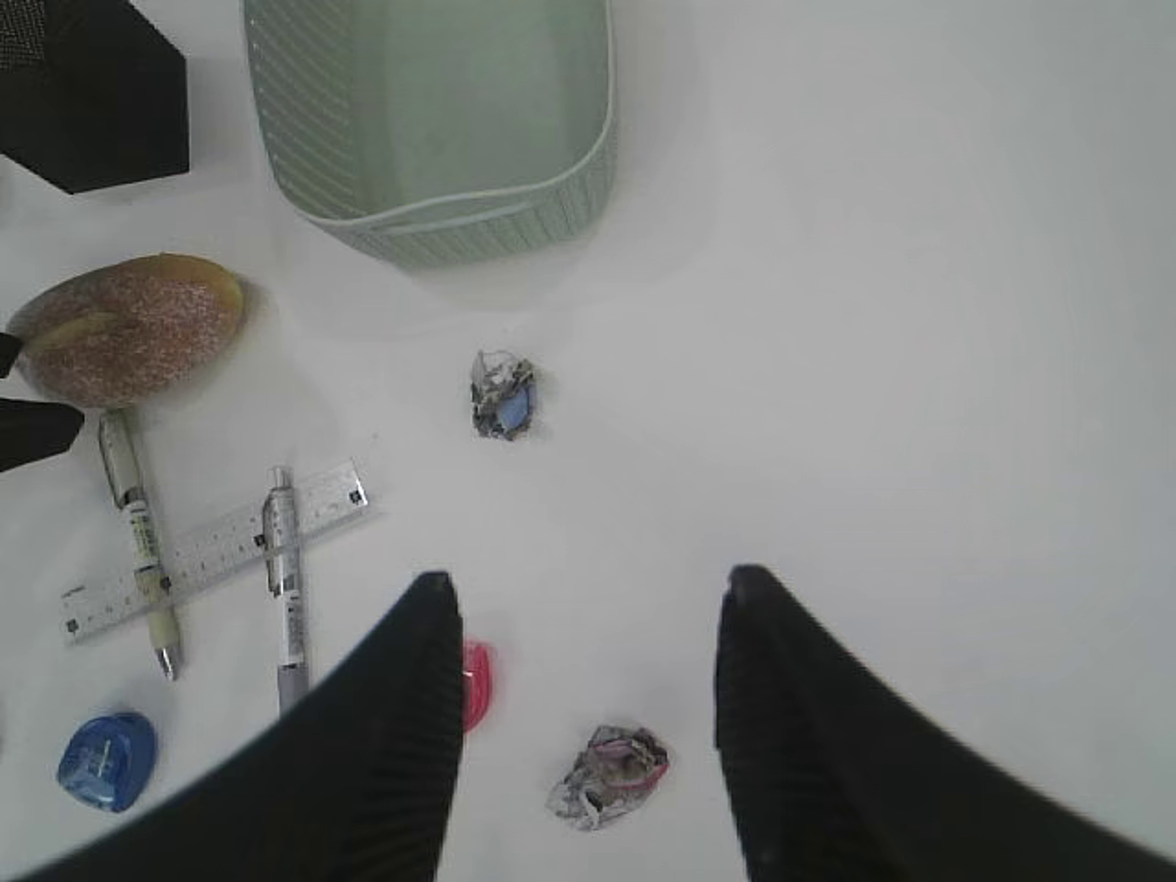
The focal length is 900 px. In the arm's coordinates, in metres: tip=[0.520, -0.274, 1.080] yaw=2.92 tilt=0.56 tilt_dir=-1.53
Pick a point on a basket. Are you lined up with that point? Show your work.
Basket: at (438, 133)
Spot straight below the gripper: (673, 532)
Offset right in the image ≈ -0.121 m
Offset up in the image ≈ 0.208 m
Image right, in the arm's axes = (cos(yaw), sin(yaw)) = (cos(2.92), sin(2.92)) = (-0.976, 0.220)
Image up, in the arm's axes = (-sin(yaw), cos(yaw)) = (-0.220, -0.976)
Move = offset right × image right + offset up × image up = -0.121 × (-0.976, 0.220) + 0.208 × (-0.220, -0.976) = (0.072, -0.230) m
New position = tip + move = (0.520, -0.274) + (0.072, -0.230) = (0.592, -0.504) m
Length of the move = √(0.072² + (-0.230)²) = 0.241 m
Lined up (within 0.02 m)? 0.241 ≥ 0.02, so no
